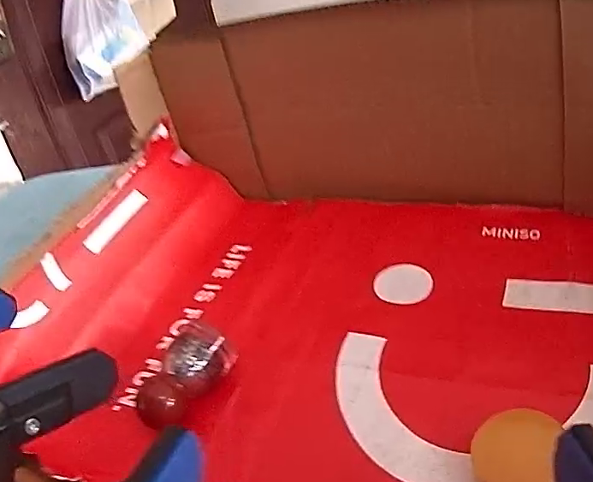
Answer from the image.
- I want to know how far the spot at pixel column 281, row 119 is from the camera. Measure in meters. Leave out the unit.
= 0.352
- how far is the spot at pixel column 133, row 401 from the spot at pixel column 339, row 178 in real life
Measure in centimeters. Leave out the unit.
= 19.8
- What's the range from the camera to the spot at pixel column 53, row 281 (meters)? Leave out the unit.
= 0.310
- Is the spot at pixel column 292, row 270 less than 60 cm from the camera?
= yes
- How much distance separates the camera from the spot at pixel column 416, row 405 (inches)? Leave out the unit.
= 8.5
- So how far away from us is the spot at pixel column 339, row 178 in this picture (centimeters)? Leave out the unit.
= 35.9
